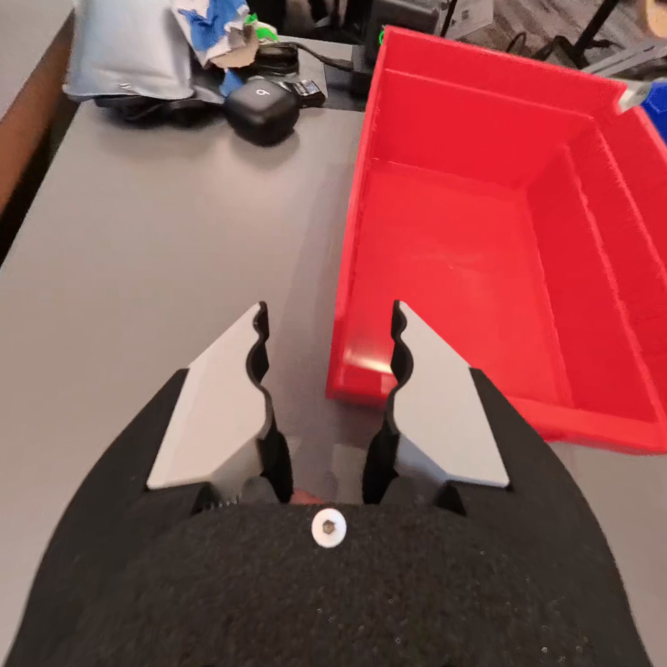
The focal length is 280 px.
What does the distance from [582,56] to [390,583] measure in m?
3.45

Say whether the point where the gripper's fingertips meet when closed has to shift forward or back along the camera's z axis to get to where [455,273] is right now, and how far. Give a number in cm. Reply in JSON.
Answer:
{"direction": "forward", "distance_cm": 10.9}

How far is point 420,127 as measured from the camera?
0.934 feet

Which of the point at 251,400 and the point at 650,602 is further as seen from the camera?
the point at 650,602

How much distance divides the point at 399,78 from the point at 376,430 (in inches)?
11.97

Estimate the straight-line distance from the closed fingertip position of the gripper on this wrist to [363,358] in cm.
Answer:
7.4

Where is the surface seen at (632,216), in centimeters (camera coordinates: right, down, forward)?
(22.1, -8.7, 20.7)

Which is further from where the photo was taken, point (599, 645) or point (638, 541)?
point (638, 541)

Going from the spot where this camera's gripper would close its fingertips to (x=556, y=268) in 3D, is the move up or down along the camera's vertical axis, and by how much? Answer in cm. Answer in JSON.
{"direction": "up", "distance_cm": 4.6}

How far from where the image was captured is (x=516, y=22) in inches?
91.26

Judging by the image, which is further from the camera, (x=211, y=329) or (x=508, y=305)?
(x=508, y=305)

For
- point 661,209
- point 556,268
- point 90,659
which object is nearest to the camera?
point 90,659

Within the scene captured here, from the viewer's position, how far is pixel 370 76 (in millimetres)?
350

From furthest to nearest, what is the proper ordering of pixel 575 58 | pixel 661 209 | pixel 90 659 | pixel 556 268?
pixel 575 58 → pixel 556 268 → pixel 661 209 → pixel 90 659

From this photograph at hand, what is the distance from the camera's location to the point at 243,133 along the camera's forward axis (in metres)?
0.29

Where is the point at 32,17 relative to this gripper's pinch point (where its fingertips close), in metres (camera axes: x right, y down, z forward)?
(-0.344, -0.347, 0.167)

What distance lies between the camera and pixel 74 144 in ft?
0.89

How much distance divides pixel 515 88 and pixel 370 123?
184 mm

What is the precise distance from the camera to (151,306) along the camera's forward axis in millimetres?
212

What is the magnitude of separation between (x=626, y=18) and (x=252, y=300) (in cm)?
480.0

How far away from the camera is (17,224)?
0.799ft

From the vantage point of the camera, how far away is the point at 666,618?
167mm

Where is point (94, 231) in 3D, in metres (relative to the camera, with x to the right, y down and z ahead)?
(-0.199, -0.085, 0.234)

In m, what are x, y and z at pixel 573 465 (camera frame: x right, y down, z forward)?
(0.172, 0.094, 0.200)

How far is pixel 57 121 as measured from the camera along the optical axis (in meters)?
0.30

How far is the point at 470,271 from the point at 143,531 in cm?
28.5

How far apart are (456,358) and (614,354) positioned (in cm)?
18.4
